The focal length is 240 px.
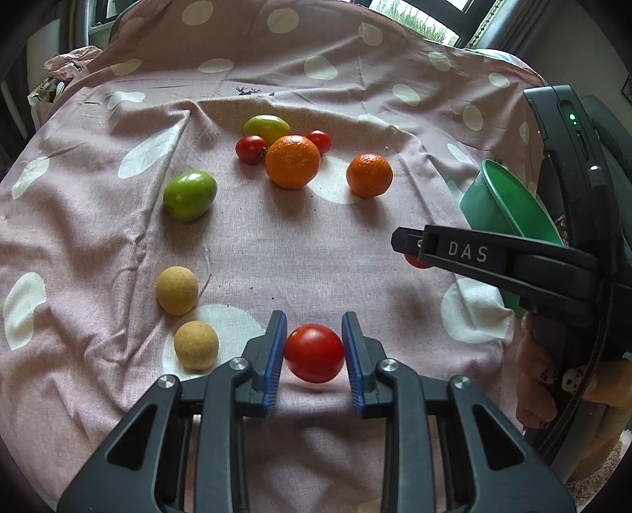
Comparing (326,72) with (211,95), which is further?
(326,72)

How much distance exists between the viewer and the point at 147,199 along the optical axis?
0.12 meters

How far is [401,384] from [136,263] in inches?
5.49

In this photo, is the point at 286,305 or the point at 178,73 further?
the point at 178,73

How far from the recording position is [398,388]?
6.6 centimetres

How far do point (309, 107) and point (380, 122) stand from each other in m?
0.09

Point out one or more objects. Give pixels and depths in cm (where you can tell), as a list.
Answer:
- brown plush toy (535, 396)
- pink dotted cloth (276, 245): 17.3 cm
- red tomato (313, 352): 10.4 cm

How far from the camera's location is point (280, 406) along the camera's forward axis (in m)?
0.09

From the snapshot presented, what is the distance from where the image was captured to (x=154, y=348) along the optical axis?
10.2 centimetres

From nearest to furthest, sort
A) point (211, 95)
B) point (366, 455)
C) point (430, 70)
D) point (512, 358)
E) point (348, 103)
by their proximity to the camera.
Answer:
1. point (366, 455)
2. point (512, 358)
3. point (211, 95)
4. point (348, 103)
5. point (430, 70)

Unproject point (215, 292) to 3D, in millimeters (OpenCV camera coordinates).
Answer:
(-63, 21, 141)

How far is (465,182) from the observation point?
32.3 cm

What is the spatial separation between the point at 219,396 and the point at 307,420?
0.05m

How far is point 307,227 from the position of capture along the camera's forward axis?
189 millimetres

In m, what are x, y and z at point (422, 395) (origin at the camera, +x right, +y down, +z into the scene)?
(0.033, 0.043, 0.062)

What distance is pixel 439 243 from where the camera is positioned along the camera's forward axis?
0.293 ft

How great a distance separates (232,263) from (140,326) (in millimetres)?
75

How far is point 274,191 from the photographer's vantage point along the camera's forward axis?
19.9cm
